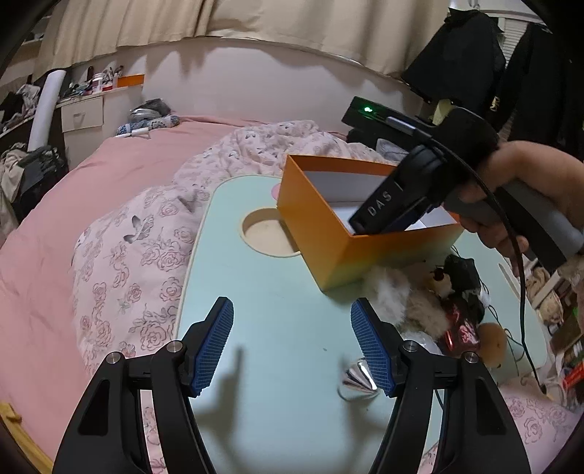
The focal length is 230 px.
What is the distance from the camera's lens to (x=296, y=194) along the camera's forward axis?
8.02 inches

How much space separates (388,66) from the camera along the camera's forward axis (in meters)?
0.922

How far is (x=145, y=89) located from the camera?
0.978 m

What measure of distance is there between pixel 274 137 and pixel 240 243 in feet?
2.808

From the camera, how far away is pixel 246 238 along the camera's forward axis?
0.220 metres

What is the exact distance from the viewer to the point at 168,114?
102.4cm

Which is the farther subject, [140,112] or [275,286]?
[140,112]

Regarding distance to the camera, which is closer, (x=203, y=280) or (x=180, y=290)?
(x=203, y=280)

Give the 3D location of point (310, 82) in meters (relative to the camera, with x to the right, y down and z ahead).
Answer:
(0.118, -0.961, 1.067)

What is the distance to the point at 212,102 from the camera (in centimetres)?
112.1

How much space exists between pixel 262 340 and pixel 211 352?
2.70 inches

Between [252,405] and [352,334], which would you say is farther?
[352,334]

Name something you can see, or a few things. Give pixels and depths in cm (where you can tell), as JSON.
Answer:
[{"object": "cluttered white bedside cabinet", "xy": [82, 116]}, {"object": "bench", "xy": [277, 364], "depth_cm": 13.1}, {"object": "rose-print quilt", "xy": [138, 255], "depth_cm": 23.4}, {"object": "orange box", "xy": [328, 233], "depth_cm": 16.3}, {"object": "pink bed", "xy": [120, 164], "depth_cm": 62.7}]

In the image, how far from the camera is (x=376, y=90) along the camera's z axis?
3.516 ft

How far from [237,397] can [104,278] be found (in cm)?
24.8

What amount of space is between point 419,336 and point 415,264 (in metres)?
0.099

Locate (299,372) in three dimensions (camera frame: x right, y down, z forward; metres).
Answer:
(0.006, 0.083, 0.130)

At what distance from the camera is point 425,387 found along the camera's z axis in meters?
0.051
